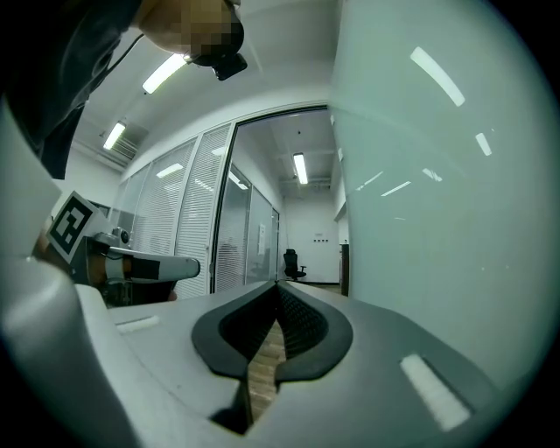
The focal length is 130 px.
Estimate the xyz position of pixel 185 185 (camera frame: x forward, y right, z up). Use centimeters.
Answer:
(99.1, -82.3, 29.8)

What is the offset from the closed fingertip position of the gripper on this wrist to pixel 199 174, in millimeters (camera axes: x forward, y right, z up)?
(870, -677, 436)

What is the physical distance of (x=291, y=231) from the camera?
3746 mm

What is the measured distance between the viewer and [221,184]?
85.6 cm

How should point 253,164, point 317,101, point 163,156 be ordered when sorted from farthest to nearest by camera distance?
point 253,164
point 163,156
point 317,101

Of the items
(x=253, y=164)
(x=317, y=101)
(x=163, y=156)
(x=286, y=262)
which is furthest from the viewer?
(x=286, y=262)

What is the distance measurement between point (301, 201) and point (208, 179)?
3107mm

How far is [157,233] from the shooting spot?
103.0 centimetres

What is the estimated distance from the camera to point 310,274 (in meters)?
3.45

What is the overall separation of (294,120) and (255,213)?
1.79 meters

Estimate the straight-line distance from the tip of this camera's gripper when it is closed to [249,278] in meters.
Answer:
2.10

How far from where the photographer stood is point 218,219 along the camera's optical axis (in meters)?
0.81

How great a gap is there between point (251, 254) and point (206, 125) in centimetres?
184.1

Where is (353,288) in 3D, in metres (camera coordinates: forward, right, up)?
(0.506, 0.324, -0.302)

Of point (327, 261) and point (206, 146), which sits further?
point (327, 261)

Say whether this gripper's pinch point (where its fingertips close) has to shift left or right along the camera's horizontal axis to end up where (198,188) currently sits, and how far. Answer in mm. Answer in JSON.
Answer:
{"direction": "left", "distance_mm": 653}

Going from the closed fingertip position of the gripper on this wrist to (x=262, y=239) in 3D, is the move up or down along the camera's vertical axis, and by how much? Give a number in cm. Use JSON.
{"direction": "down", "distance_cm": 31.1}

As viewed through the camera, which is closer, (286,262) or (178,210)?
(178,210)

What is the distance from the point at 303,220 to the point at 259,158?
81.05 inches

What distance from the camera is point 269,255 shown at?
110.27 inches

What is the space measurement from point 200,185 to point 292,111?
3.031ft

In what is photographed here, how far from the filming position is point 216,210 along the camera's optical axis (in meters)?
0.82

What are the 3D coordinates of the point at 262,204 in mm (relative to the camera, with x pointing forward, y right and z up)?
(2546, -347, 310)

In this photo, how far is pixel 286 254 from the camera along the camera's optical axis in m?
3.42

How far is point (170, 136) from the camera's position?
136.2 centimetres

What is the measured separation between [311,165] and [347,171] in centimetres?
263.4

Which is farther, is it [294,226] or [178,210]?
[294,226]
